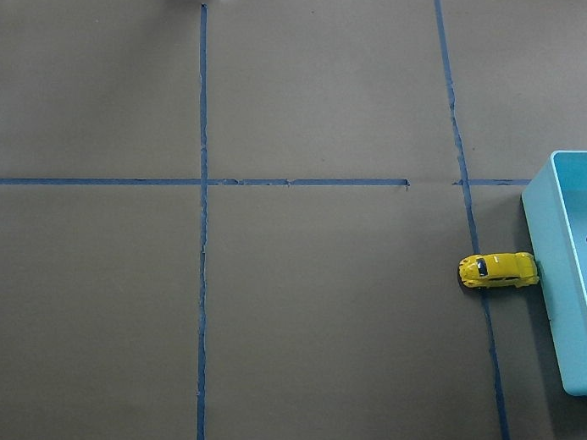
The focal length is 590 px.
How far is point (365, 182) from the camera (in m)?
0.900
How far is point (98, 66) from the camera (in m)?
0.973
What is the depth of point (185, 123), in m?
0.934
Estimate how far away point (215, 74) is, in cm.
97.0
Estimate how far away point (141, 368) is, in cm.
79.7
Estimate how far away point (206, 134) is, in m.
0.928
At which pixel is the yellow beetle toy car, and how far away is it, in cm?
(485, 270), 81.1 cm
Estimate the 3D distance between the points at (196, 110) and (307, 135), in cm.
18.2
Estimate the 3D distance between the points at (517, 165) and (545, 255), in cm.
16.6
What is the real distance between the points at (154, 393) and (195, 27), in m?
0.604
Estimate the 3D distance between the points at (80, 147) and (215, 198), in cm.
22.7
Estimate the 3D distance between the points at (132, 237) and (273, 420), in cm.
32.5
